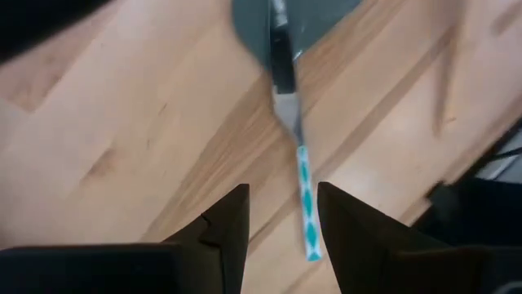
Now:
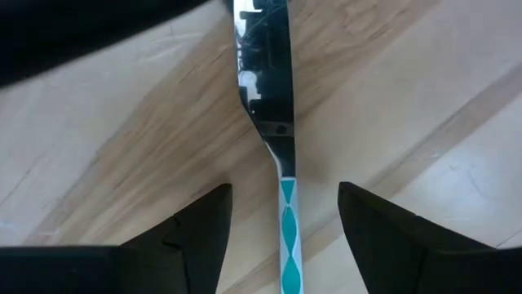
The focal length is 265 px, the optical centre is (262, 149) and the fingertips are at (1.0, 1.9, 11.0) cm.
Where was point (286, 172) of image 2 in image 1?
[300, 143]
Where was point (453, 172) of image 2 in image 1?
[387, 130]
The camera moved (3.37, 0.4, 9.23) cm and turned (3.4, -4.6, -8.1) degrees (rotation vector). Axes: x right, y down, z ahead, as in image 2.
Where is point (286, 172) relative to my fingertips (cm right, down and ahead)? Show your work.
Same point in image 1: (300, 143)
Lens distortion: small
Corrected for the turn = (300, 143) rotated by (-3.4, 4.6, 8.1) degrees = (321, 166)
Shift in x = 321 − 286 = 35 px
Pixels from centre = 321 − 262 = 59 px
Depth = (focal length × move right − pixels from centre × move ahead) ÷ shift = (265 × 3.37 − 59 × 9.23) ÷ 35 = (893.05 − 544.57) ÷ 35 = 348.48 ÷ 35 = 10.0 cm
Right of the camera = (x − centre x) × depth ÷ focal length = (286 − 262) × 10.0 ÷ 265 = 0.9 cm
Down from the camera = (y − centre y) × depth ÷ focal length = (172 − 149) × 10.0 ÷ 265 = 0.9 cm
From the fingertips = (right, down, depth) − fingertips = (0.9, 0.9, 10.0) − (1.0, 1.9, 11.0) = (-0.1, -1.0, -1.0) cm
Between the fingers? maybe
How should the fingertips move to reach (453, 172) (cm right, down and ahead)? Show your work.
Same point in image 1: (387, 130)
Lens distortion: small
Corrected for the turn = (387, 130) rotated by (-3.4, 4.6, 8.1) degrees = (414, 165)
Shift in x = 414 − 453 = -39 px
Pixels from centre = 414 − 262 = 152 px
Depth = (focal length × move right − pixels from centre × move ahead) ÷ shift = (265 × 3.37 − 152 × 9.23) ÷ (-39) = (893.05 − 1402.96) ÷ (-39) = -509.91 ÷ (-39) = 13.1 cm
Right of the camera = (x − centre x) × depth ÷ focal length = (453 − 262) × 13.1 ÷ 265 = 9.4 cm
Down from the camera = (y − centre y) × depth ÷ focal length = (172 − 149) × 13.1 ÷ 265 = 1.1 cm
From the fingertips = (right, down, depth) − fingertips = (9.4, 1.1, 13.1) − (1.0, 1.9, 11.0) = (8.4, -0.8, 2.1) cm
Between the fingers? no
